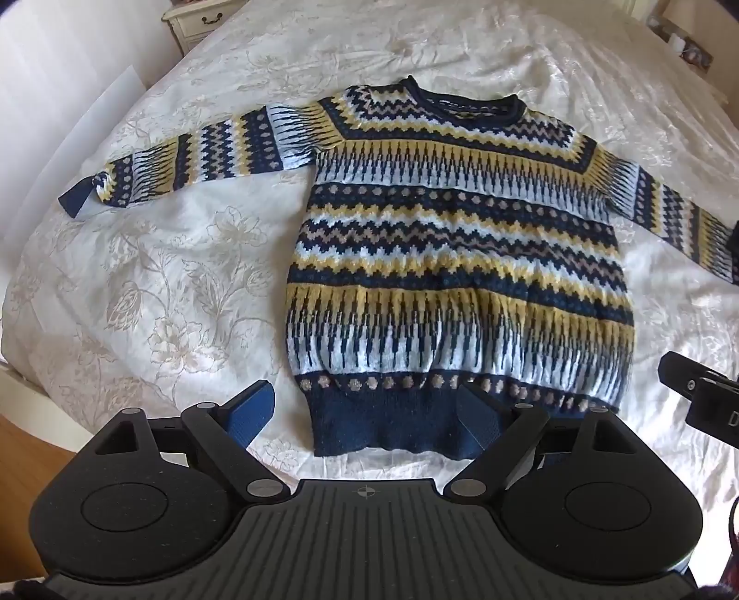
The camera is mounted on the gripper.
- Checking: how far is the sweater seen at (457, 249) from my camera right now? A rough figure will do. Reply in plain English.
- The distance from the camera to the sweater seen at (457, 249) is 34 cm.
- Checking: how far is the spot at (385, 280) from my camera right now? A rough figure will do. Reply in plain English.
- The distance from the camera to the spot at (385, 280) is 34 cm.
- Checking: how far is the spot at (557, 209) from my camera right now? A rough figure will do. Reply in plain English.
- The distance from the camera to the spot at (557, 209) is 37 cm.
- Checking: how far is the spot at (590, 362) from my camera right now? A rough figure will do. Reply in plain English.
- The distance from the camera to the spot at (590, 362) is 30 cm.
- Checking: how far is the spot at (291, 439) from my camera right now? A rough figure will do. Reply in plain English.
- The distance from the camera to the spot at (291, 439) is 30 cm.
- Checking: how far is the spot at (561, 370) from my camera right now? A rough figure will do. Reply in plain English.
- The distance from the camera to the spot at (561, 370) is 30 cm.
